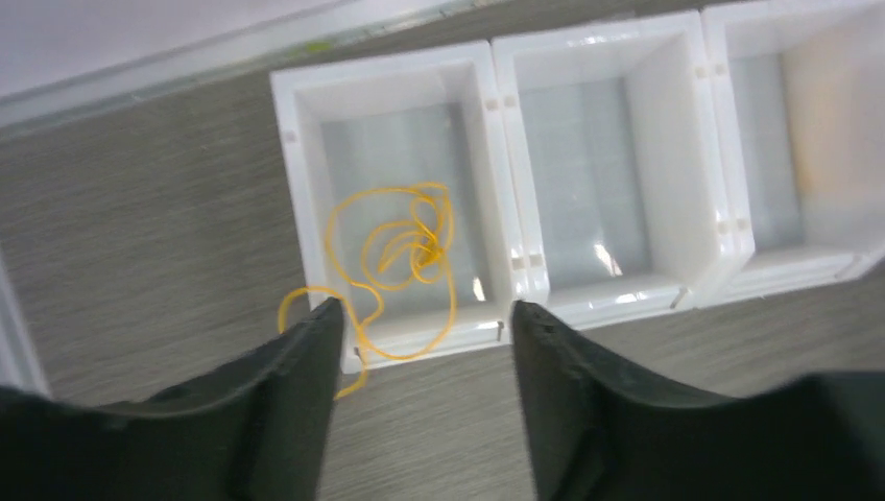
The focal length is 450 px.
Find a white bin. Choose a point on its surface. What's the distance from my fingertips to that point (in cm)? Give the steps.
Where the fingertips would meet: pixel (432, 307), depth ≈ 14.9 cm
White bin: pixel (610, 120), depth ≈ 32.4 cm
Ahead = object depth - fingertip depth = 32.4 - 14.9 = 17.5 cm
Right of the fingertips ≈ 12.4 cm
Down from the fingertips ≈ -11.3 cm
Distance = √(ahead² + right² + down²) = √(17.5² + 12.4² + (-11.3)²) = 24.2 cm
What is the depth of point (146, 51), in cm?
31.7
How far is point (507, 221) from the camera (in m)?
0.248
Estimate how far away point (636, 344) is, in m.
0.337
